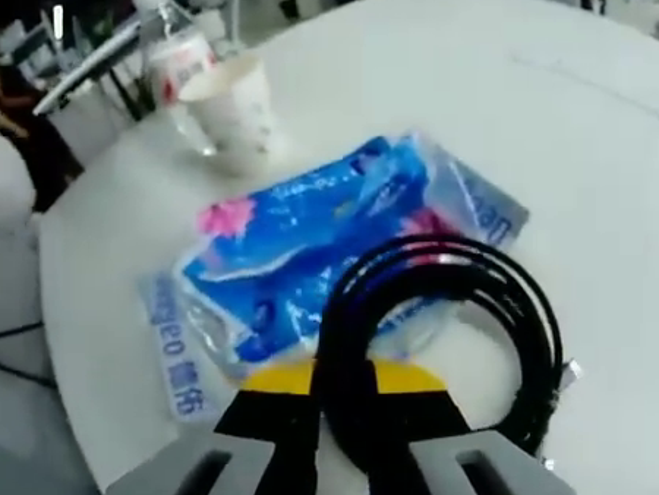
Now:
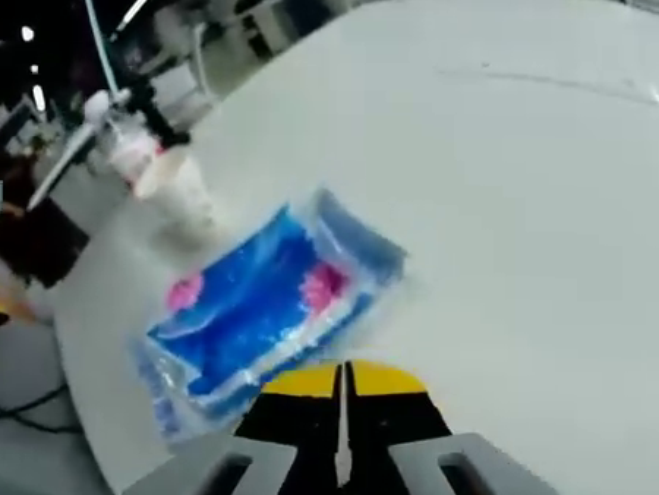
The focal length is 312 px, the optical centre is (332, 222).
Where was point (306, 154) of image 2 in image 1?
[377, 101]
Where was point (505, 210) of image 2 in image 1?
[593, 197]
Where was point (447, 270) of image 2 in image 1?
[547, 243]
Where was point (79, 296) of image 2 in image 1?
[73, 221]
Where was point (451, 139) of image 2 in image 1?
[535, 120]
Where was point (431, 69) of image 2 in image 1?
[503, 53]
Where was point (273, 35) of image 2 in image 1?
[306, 1]
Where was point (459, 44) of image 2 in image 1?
[527, 39]
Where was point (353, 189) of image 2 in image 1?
[439, 144]
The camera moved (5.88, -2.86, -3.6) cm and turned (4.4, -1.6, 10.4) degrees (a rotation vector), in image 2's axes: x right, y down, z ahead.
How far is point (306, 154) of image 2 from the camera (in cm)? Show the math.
In image 1: (377, 101)
Lens distortion: too large to triangulate
Depth by eye: about 32.4 cm
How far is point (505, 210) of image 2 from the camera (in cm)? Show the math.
In image 1: (593, 197)
Lens distortion: too large to triangulate
Depth by eye: about 18.9 cm
